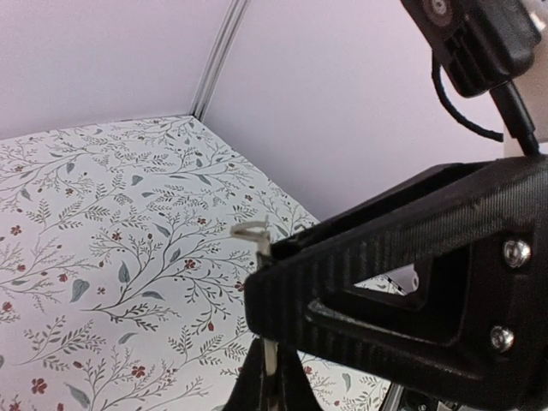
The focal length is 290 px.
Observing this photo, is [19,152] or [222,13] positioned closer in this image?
[19,152]

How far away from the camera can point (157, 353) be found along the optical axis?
0.26 meters

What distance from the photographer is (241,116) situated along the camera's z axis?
0.71 m

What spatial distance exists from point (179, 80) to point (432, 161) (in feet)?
1.97

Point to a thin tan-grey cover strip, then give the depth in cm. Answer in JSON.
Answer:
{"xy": [265, 250], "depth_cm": 8.2}

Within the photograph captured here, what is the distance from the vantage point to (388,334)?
62mm

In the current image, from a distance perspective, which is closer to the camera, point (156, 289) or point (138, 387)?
point (138, 387)

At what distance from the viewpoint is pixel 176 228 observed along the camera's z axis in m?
0.41

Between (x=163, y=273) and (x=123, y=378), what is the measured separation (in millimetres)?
145

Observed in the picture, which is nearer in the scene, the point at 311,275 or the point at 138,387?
the point at 311,275

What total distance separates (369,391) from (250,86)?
66.8 centimetres

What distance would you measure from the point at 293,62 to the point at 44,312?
24.91 inches

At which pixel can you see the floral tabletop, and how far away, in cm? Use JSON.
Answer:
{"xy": [102, 223], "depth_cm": 35.5}

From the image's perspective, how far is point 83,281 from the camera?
0.28m

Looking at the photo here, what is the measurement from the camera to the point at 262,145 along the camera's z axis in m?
0.70

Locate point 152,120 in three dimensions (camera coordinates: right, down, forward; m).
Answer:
(-0.279, -0.191, 0.630)

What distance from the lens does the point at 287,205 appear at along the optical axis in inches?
23.09

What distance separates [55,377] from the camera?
0.19 meters

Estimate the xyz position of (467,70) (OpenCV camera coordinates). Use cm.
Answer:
(6.2, -4.2, 7.2)
